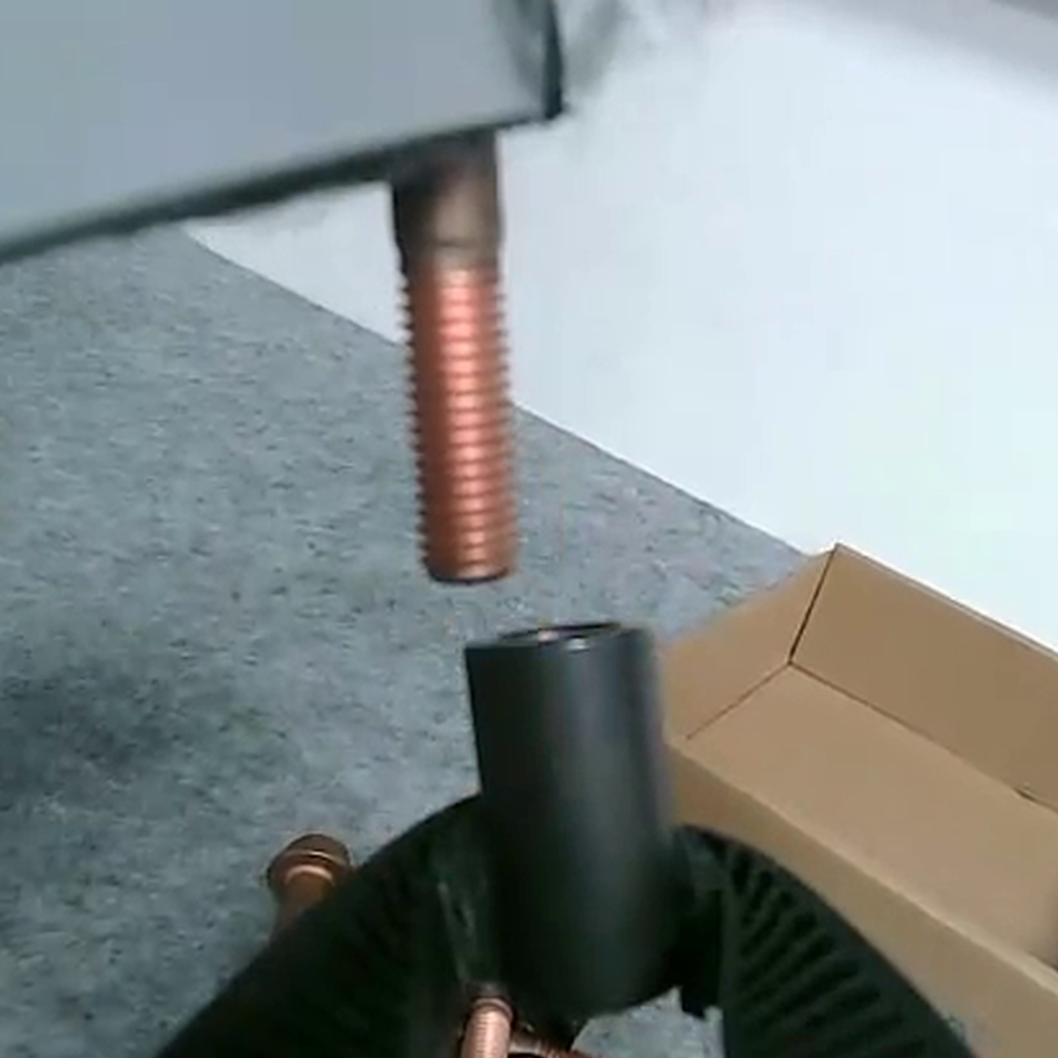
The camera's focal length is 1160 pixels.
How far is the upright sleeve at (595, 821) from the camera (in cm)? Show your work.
True size: about 1.8 cm
Opposite edges: (488, 833), (665, 814)
Size in the image = sqrt((665 - 488)^2 + (833 - 814)^2) = 178 px
Distance = focal length * true size / size in the image = 1160 * 1.8 / 178 = 11.7 cm
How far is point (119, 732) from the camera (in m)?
0.311
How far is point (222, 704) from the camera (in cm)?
33.2
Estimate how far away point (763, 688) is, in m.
0.398
